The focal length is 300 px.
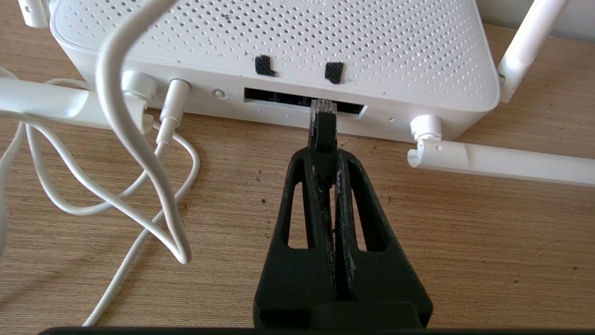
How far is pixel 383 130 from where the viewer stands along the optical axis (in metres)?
0.154

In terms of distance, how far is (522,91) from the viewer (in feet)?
0.637

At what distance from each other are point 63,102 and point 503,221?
20.7cm

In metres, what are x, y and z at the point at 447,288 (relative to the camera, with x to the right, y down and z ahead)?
(0.068, 0.053, 0.137)

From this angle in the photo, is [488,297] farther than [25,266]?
Yes

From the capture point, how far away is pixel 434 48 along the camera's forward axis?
0.474 ft

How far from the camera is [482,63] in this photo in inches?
5.79

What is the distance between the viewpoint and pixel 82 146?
0.445ft

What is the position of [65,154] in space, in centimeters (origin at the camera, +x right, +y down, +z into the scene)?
(-9.0, -0.7, 11.8)

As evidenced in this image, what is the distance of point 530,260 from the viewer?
0.486ft

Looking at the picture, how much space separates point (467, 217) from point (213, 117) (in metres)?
0.138

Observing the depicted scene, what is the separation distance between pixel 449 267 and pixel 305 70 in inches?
4.38

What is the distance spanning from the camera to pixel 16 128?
5.26 inches

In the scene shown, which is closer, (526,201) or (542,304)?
(542,304)

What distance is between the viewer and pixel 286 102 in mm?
144

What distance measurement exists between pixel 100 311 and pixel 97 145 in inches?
2.79

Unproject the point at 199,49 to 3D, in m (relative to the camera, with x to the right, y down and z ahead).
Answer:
(-0.040, -0.050, 0.125)

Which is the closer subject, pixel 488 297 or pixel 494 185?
pixel 488 297

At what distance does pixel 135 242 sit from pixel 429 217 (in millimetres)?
133

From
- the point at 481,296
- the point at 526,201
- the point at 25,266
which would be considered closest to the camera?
the point at 25,266

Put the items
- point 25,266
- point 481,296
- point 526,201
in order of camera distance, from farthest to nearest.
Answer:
point 526,201 → point 481,296 → point 25,266

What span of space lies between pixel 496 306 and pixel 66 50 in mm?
216

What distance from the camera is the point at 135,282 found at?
0.388 feet
